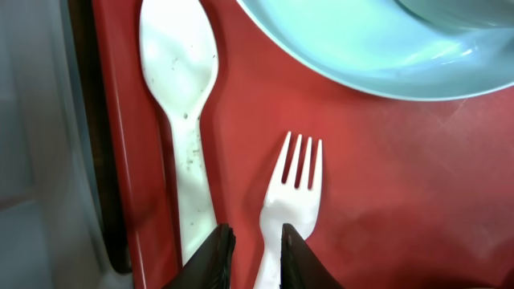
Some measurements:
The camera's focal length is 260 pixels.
- What planar move lines the claw up with the plate located at (377, 48), no forward motion?
a) 0.05 metres to the left and 0.06 metres down
b) 0.05 metres to the right and 0.06 metres up
c) 0.05 metres to the right and 0.06 metres down
d) 0.05 metres to the left and 0.06 metres up
- b
